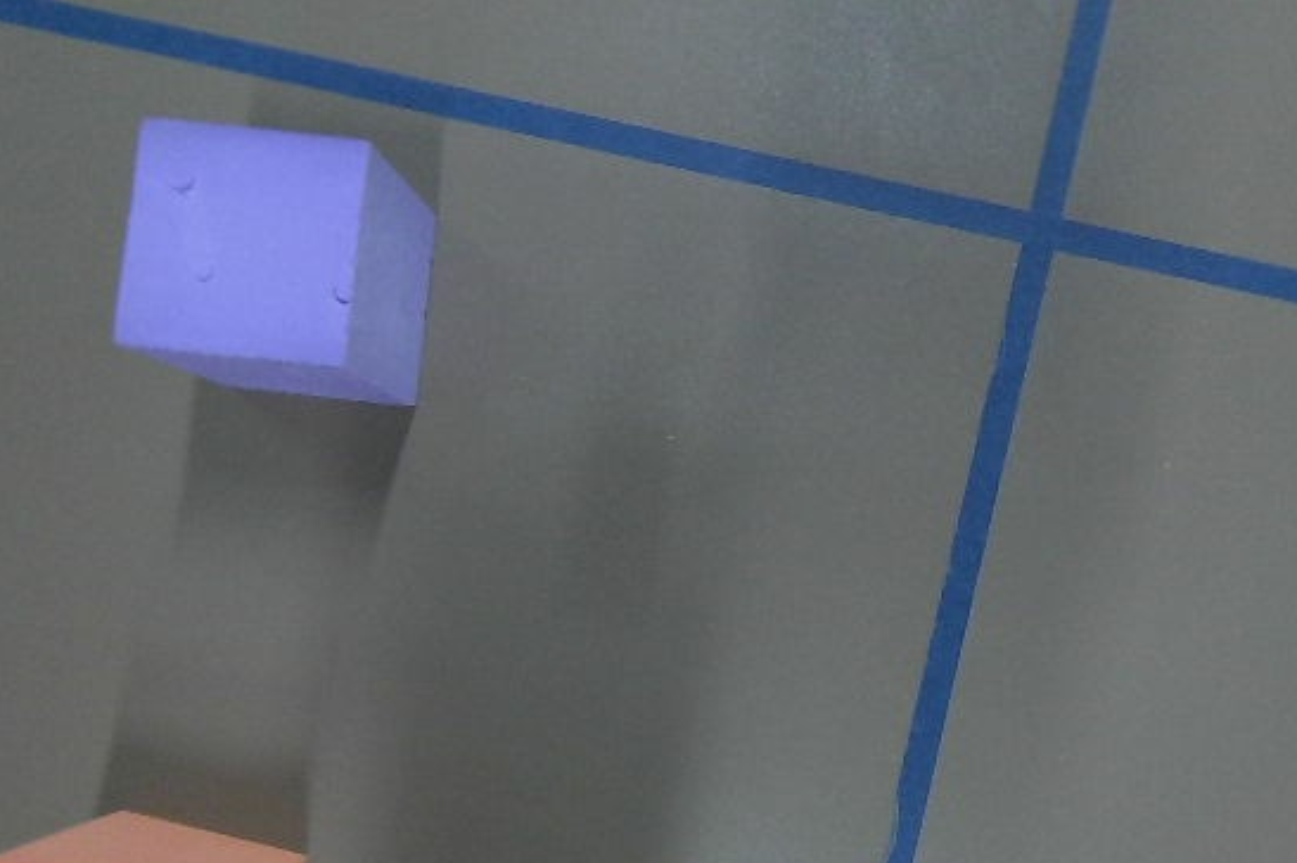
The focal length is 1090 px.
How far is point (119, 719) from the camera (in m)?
0.340
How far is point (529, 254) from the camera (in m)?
0.341
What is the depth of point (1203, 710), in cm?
33.6
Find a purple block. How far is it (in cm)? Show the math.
Pixel: (276, 269)
Opposite edges: (127, 243), (428, 278)
Apparent size = √((428 − 127)² + (278 − 243)²) = 303 px
True size ≈ 8.1 cm
Distance = focal length × true size / apparent size = 1090 × 8.1 / 303 = 29.1 cm
